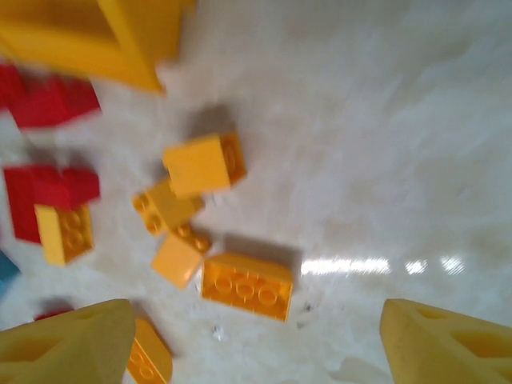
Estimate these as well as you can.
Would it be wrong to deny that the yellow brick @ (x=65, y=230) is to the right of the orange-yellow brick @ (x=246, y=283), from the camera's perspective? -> no
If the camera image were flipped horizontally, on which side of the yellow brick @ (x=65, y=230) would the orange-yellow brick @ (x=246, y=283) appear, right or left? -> left
